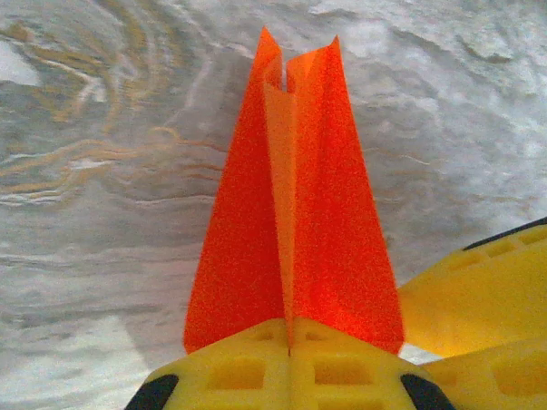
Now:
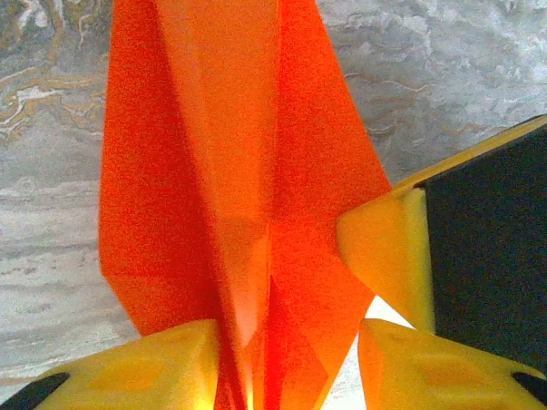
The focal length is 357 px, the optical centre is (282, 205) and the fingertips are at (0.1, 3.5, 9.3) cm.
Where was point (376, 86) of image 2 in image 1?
[392, 160]
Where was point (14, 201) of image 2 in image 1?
[58, 267]
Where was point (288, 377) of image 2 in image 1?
out of view
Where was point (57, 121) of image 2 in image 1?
[105, 189]
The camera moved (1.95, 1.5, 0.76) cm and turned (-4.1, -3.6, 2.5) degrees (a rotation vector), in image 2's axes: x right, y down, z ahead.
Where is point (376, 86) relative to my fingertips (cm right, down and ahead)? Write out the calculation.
Match in image 1: (392, 160)
Lens distortion: small
Corrected for the turn = (392, 160) rotated by (4.1, 3.6, -2.5) degrees = (416, 127)
Parallax in y = 127 - 86 = 41 px
Pixels from centre = 127 - 205 = -78 px
Depth = (focal length * move down - pixels from centre * move ahead) / parallax = (357 * 1.5 - (-78) * 0.76) / 41 = (535.5 - (-59.28)) / 41 = 594.78 / 41 = 14.5 cm
Right of the camera = (x - centre x) * depth / focal length = (376 - 282) * 14.5 / 357 = 3.8 cm
Down from the camera = (y - centre y) * depth / focal length = (86 - 205) * 14.5 / 357 = -4.8 cm
Offset = (right, down, depth) - fingertips = (3.8, -4.8, 14.5) - (0.1, 3.5, 9.3) = (3.7, -8.3, 5.2) cm
Between the fingers? no
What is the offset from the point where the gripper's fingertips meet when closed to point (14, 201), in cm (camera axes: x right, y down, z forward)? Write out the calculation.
Match in image 1: (58, 267)
Lens distortion: small
Corrected for the turn = (58, 267) rotated by (4.1, 3.6, -2.5) degrees = (92, 248)
Parallax in x = 92 - 14 = 78 px
Pixels from centre = 92 - 282 = -190 px
Depth = (focal length * move right - pixels from centre * move ahead) / parallax = (357 * 1.95 - (-190) * 0.76) / 78 = (696.15 - (-144.4)) / 78 = 840.55 / 78 = 10.8 cm
Right of the camera = (x - centre x) * depth / focal length = (14 - 282) * 10.8 / 357 = -8.1 cm
Down from the camera = (y - centre y) * depth / focal length = (201 - 205) * 10.8 / 357 = -0.1 cm
Offset = (right, down, depth) - fingertips = (-8.1, -0.1, 10.8) - (0.1, 3.5, 9.3) = (-8.2, -3.6, 1.5) cm
Between the fingers? no
